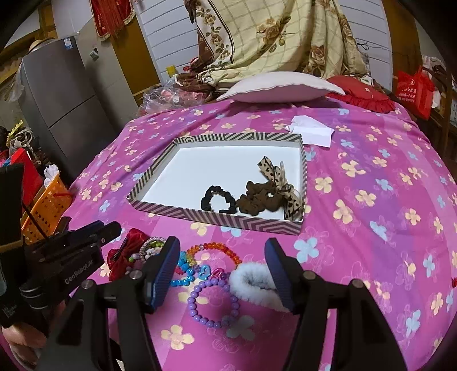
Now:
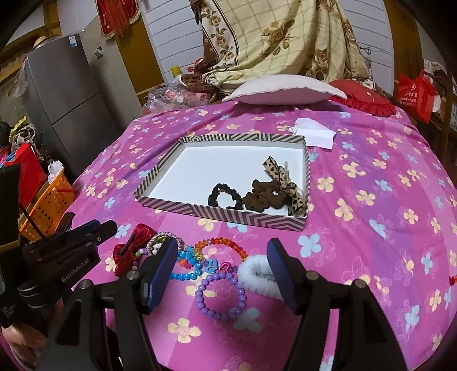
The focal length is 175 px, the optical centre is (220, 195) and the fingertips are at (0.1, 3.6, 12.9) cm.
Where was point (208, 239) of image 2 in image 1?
[200, 244]
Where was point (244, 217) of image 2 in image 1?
[238, 221]
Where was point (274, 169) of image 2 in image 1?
[269, 170]
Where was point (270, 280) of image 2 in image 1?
[263, 289]
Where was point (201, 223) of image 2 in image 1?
[194, 227]
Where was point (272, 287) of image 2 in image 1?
[265, 295]
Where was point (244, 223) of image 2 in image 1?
[238, 226]
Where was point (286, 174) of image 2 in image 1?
[282, 175]
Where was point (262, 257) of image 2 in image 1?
[254, 264]
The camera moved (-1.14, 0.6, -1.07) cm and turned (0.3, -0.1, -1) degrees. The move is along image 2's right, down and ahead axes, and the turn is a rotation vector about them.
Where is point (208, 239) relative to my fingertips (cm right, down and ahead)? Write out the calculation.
In image 1: (200, 244)
Lens distortion: small
Corrected for the turn = (200, 244) rotated by (-0.3, 0.1, 1) degrees = (199, 245)
Parallax in x = 199 - 208 = -9 px, too small to triangulate
Depth ≈ 26.1 cm
Right of the camera ≈ -1.9 cm
Down from the camera ≈ 6.8 cm
Offset = (right, down, depth) - fingertips = (-1.9, 6.8, 26.1) - (0.1, 3.6, 12.9) = (-2.0, 3.2, 13.2) cm
Between the fingers? no
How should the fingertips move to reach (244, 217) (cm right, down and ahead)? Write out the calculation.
In image 1: (238, 221)
Lens distortion: small
Corrected for the turn = (238, 221) rotated by (-0.3, 0.1, 1) degrees = (238, 222)
Parallax in x = 238 - 244 = -6 px, too small to triangulate
Depth ≈ 25.3 cm
Right of the camera = (x - centre x) · depth / focal length = (244 - 220) · 25.3 / 175 = 3.5 cm
Down from the camera = (y - centre y) · depth / focal length = (217 - 195) · 25.3 / 175 = 3.2 cm
Offset = (right, down, depth) - fingertips = (3.5, 3.2, 25.3) - (0.1, 3.6, 12.9) = (3.4, -0.4, 12.4) cm
Between the fingers? no
